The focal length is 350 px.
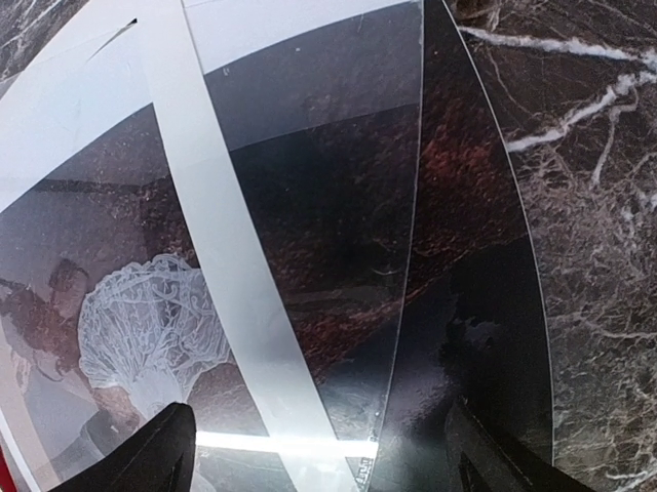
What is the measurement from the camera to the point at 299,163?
0.11m

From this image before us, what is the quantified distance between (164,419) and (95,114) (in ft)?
0.46

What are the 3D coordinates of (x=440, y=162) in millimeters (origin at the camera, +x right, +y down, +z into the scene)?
(37, -26, 102)

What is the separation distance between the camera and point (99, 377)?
142 millimetres

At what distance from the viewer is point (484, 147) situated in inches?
3.86

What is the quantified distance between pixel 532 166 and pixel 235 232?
10.1 centimetres

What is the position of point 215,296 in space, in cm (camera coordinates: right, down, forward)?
(-3.7, 1.8, 12.1)

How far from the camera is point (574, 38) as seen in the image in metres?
0.09

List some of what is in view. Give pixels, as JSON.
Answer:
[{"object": "clear sheet", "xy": [472, 338]}]

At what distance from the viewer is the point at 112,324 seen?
5.37 inches

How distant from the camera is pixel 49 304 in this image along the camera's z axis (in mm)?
150

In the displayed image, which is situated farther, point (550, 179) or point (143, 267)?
point (143, 267)

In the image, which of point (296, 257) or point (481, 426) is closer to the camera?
point (481, 426)

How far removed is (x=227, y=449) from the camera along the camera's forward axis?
123mm

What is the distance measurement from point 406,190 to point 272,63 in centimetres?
6.6

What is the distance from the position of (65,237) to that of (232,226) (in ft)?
0.33

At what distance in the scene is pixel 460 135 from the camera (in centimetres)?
10.0

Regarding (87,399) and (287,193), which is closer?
(287,193)
